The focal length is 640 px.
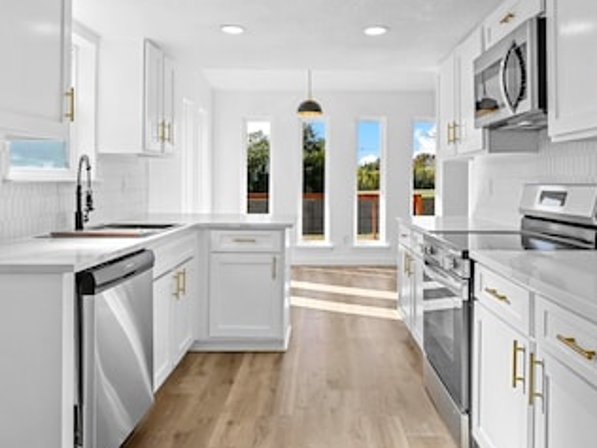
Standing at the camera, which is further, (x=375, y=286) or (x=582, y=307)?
(x=375, y=286)

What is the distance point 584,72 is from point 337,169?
20.2 feet

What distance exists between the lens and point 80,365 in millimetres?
2354

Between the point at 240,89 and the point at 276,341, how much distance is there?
4728 millimetres

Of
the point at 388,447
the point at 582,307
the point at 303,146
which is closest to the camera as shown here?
the point at 582,307

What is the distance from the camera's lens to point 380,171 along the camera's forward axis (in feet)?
27.5

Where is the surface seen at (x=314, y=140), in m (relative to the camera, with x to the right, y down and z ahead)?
(0.22, -1.10, 8.39)

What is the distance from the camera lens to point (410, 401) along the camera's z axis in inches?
133

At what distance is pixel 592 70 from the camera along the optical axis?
85.2 inches

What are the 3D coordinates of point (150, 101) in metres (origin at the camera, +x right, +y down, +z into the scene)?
(-0.99, -0.83, 4.29)

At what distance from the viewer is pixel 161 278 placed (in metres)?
3.43

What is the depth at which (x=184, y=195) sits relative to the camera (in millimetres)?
6529

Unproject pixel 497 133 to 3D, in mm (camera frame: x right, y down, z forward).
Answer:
(1168, -533, 3692)

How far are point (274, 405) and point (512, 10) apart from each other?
7.54ft

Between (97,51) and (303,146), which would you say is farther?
(303,146)

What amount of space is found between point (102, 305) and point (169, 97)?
8.75 ft

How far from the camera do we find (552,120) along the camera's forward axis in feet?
8.42

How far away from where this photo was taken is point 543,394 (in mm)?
1870

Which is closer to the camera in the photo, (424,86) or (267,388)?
(267,388)

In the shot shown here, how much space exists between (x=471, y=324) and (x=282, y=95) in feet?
20.1

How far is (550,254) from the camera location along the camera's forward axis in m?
2.44

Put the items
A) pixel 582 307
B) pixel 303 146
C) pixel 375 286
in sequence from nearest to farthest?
pixel 582 307
pixel 375 286
pixel 303 146

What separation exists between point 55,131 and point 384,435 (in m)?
1.99
